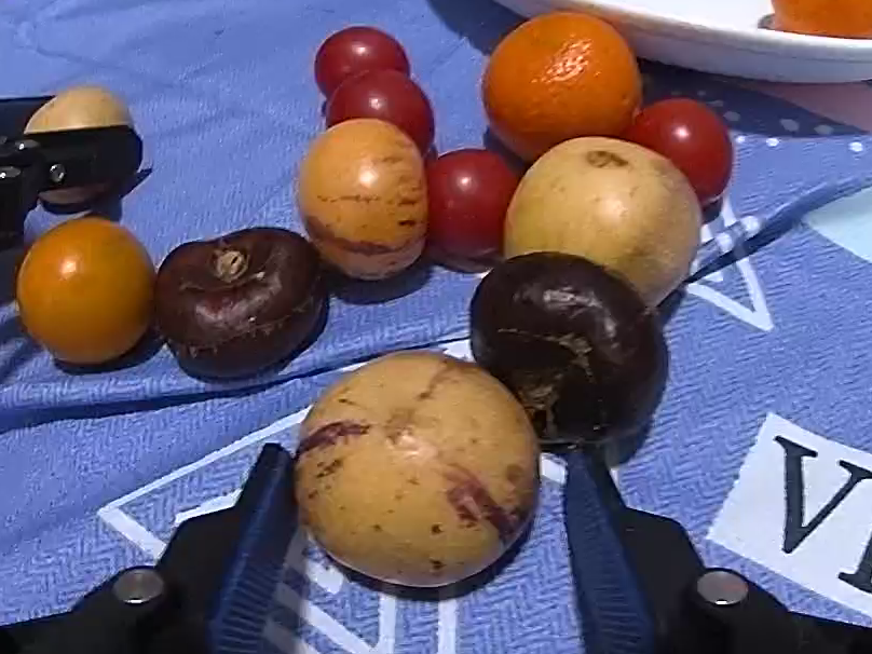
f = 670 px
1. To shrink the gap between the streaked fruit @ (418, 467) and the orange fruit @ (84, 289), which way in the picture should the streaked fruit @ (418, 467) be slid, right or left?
Left.
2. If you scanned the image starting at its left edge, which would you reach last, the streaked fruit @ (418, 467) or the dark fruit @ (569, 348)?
The dark fruit.
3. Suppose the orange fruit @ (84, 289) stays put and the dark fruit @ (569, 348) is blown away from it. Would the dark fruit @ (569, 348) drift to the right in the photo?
Yes.
